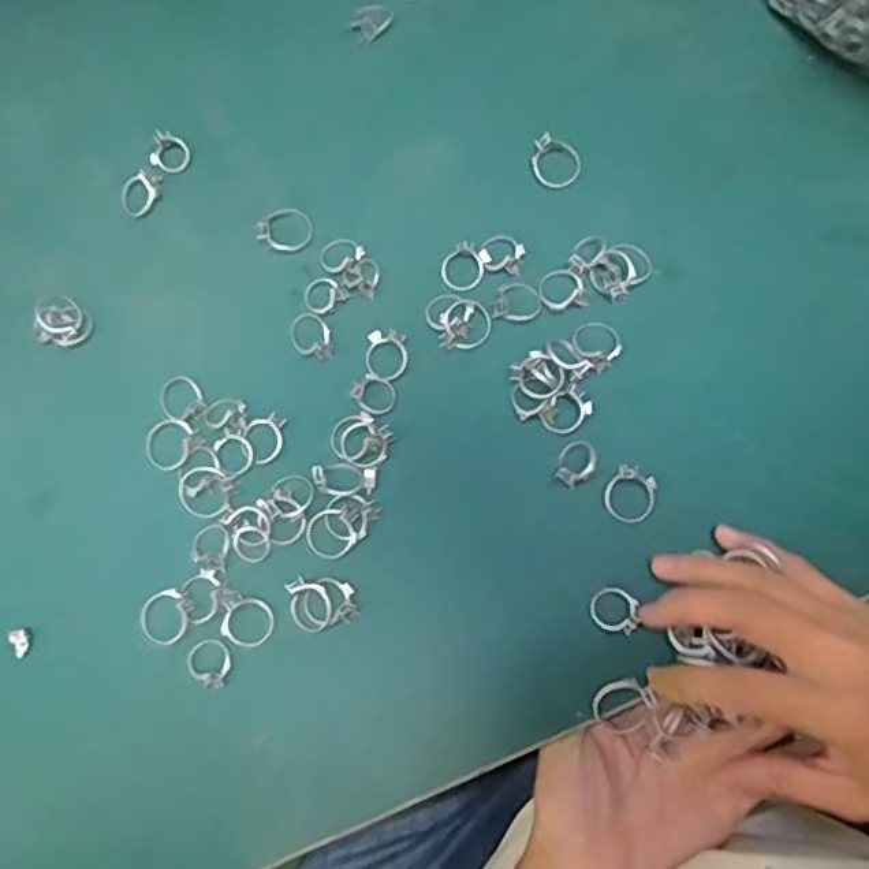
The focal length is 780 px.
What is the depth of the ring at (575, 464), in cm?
35.2
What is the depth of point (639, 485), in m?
0.34
